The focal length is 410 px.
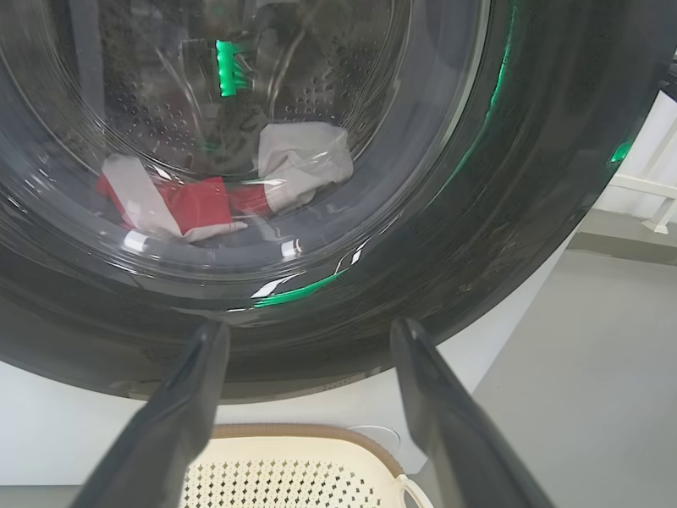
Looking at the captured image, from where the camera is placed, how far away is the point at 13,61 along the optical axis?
0.280 meters

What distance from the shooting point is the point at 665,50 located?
23.0 centimetres

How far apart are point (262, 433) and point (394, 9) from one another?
38.5 centimetres

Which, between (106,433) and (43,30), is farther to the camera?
(106,433)

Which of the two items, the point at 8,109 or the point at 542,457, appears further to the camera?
the point at 542,457

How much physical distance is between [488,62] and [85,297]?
30.1 cm

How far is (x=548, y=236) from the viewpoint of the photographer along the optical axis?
0.284m

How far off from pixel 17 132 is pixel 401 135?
0.269m

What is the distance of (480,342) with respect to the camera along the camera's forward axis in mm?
407

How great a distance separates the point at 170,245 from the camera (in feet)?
1.037

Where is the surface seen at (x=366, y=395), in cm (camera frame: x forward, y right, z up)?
(41.8, 3.0, -14.8)

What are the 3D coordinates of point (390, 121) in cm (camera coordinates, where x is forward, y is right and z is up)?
(32.6, 3.9, 9.9)

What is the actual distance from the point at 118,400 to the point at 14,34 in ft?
0.974

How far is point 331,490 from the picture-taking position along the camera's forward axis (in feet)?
1.465

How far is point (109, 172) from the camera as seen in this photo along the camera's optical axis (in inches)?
12.88

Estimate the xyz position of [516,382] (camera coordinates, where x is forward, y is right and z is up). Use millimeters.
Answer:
(810, 351, -255)

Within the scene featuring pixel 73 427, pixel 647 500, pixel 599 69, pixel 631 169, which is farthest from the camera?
pixel 631 169

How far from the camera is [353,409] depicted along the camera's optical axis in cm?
42.6

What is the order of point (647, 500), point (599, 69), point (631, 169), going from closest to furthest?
1. point (599, 69)
2. point (647, 500)
3. point (631, 169)

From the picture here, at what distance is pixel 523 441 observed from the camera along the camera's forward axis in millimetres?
674

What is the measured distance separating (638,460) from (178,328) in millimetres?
821

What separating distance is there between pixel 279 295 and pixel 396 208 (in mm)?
110

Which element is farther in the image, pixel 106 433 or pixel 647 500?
pixel 647 500
